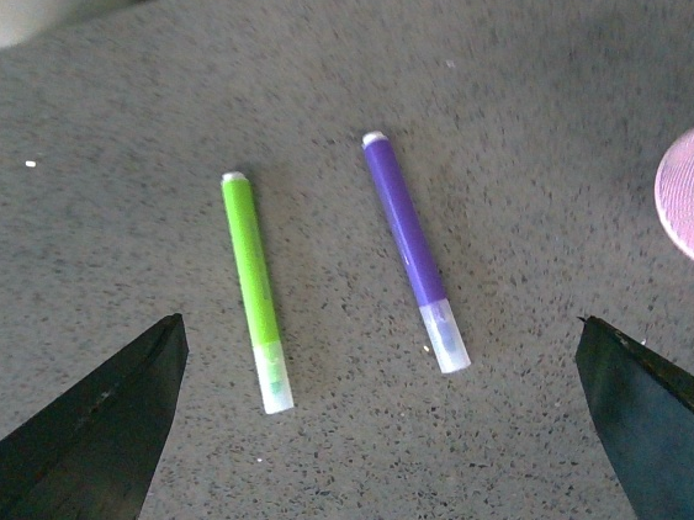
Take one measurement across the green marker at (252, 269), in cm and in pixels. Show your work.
Physical size ≈ 13.1 cm
Edge pixels: (233, 173), (280, 411)
Size in the image = sqrt((280 - 233)^2 + (411 - 173)^2) = 243 px
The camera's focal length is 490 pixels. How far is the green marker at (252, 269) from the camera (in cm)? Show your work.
Depth = focal length * physical size / size in the image = 490 * 13.1 / 243 = 26.4 cm
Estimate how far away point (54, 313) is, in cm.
29.0
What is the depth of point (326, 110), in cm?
28.9
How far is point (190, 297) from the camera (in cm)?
27.9
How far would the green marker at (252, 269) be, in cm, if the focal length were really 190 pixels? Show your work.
Depth = focal length * physical size / size in the image = 190 * 13.1 / 243 = 10.2 cm
